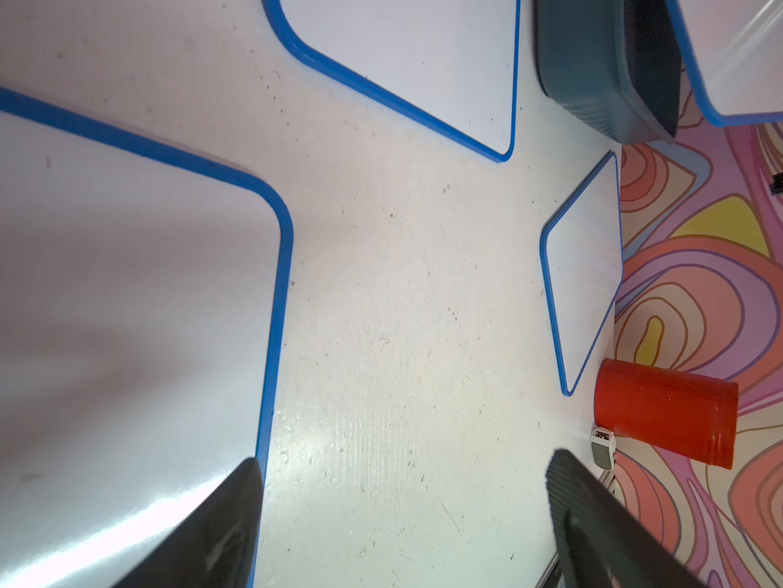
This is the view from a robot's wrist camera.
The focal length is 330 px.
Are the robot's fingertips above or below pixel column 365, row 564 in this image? above
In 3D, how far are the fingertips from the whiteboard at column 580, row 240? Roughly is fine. 0.41 meters
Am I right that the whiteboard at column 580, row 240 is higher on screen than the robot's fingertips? yes
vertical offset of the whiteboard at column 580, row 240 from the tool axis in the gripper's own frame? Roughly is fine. 0.05 meters down
